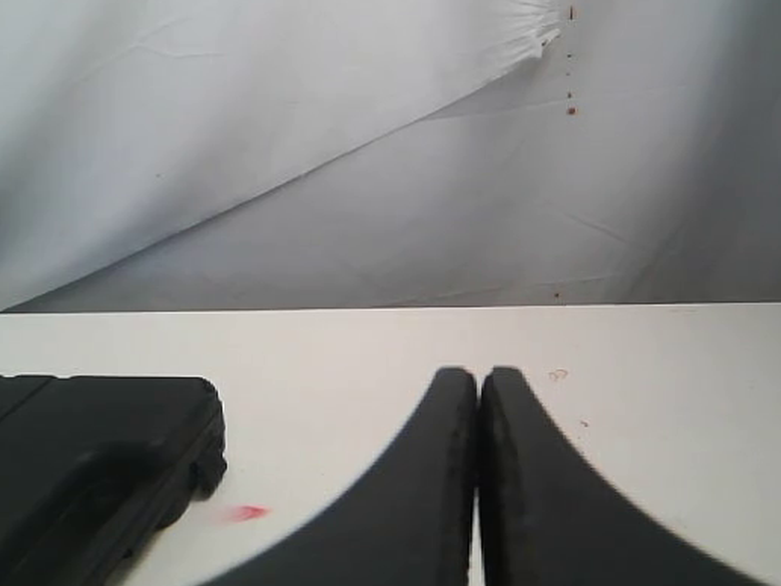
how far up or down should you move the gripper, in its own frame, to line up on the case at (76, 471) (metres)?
0.182 m down
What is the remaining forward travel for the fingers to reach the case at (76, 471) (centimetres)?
roughly 24.5 cm
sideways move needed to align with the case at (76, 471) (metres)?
0.212 m to the left
